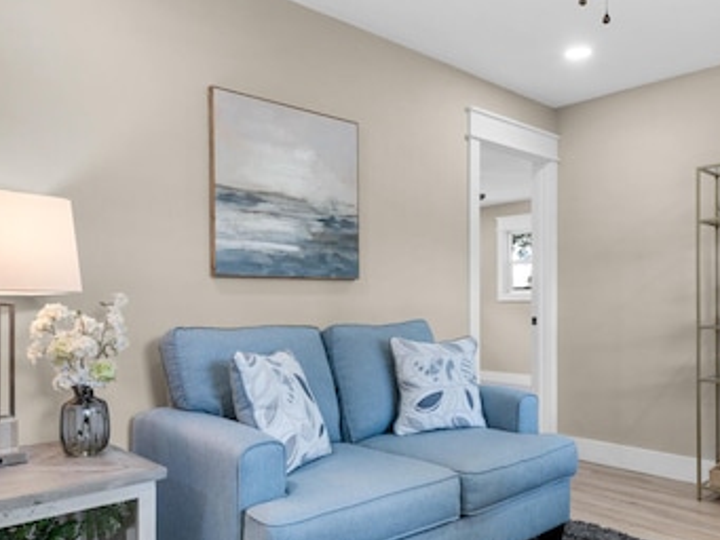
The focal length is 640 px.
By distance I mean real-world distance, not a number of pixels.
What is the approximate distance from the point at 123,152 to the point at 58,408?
0.99 metres

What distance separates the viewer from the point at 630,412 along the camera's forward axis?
13.6 feet

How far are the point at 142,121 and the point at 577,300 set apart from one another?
315cm

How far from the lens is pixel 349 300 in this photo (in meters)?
3.33

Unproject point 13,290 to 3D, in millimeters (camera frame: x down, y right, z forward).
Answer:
(59, -944, 1830)

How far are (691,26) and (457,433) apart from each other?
96.0 inches

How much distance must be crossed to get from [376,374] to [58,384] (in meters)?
1.33

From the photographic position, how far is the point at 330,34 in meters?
3.31

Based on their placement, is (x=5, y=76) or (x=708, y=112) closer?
(x=5, y=76)

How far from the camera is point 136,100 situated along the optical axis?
2.63 meters

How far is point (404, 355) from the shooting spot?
9.53ft

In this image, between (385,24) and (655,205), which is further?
(655,205)

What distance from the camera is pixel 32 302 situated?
2.35 m

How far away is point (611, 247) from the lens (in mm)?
4312

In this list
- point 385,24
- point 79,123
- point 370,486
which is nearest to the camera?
point 370,486

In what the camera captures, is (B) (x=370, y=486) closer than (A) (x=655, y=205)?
Yes

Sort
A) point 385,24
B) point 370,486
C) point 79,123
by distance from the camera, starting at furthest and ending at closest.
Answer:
point 385,24
point 79,123
point 370,486

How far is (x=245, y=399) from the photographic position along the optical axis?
2.26m

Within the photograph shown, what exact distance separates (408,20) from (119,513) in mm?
2628

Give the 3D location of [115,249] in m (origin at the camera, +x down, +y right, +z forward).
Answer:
(-0.07, -0.93, 2.54)

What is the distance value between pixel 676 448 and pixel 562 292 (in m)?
1.30

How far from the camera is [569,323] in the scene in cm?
453

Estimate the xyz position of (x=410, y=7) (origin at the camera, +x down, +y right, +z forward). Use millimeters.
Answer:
(-1285, 259, 3190)
